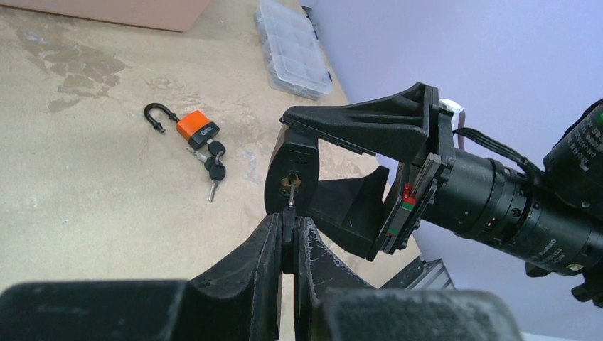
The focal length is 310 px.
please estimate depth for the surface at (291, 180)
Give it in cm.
17.6 cm
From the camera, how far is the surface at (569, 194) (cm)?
17.0 cm
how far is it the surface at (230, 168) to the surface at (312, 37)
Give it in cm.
39.2 cm
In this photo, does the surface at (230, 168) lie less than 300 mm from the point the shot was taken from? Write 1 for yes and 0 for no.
0
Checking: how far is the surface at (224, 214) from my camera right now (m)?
0.407 m
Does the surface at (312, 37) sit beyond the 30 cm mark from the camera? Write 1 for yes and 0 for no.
1
